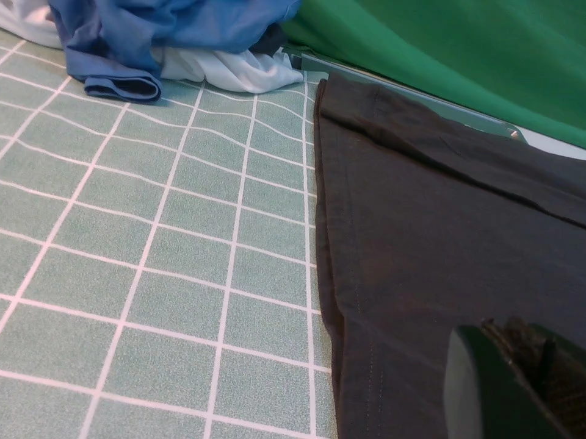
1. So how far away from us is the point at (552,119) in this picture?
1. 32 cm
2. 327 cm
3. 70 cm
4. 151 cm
3
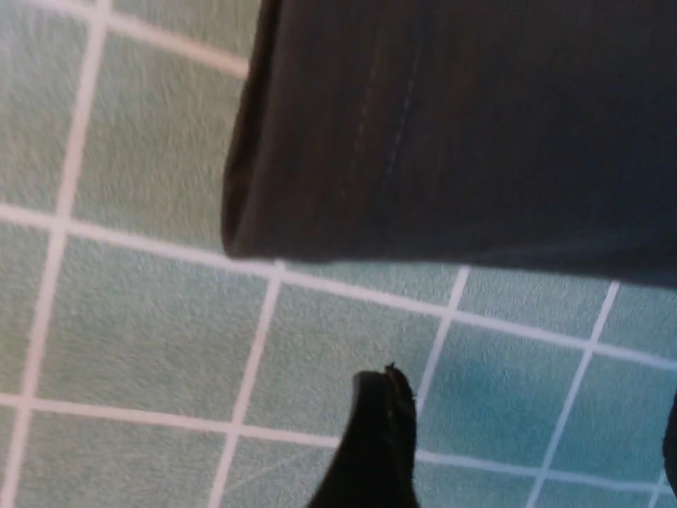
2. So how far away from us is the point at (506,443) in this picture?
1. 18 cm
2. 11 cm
1
